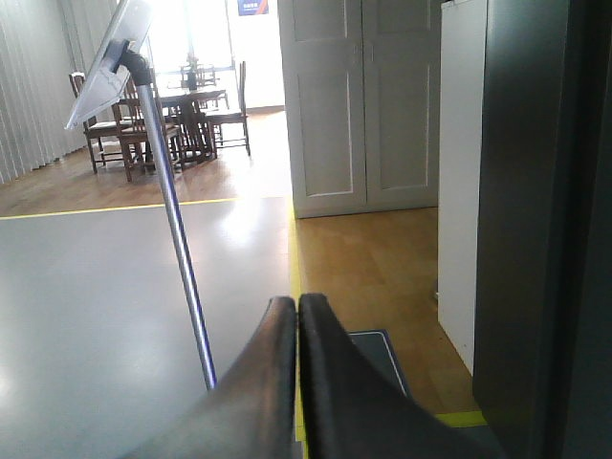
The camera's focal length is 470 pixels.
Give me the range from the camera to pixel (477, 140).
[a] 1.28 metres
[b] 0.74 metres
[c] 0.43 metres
[a]
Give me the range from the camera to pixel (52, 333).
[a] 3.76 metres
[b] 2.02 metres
[b]
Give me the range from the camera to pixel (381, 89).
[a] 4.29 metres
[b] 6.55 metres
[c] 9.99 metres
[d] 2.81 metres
[d]
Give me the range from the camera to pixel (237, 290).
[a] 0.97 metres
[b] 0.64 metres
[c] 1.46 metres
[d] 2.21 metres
[d]
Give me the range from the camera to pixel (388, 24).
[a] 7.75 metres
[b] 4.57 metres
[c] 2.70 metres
[c]
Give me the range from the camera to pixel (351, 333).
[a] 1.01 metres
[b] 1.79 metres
[b]
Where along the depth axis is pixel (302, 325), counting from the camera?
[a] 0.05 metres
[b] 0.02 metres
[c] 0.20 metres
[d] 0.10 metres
[d]
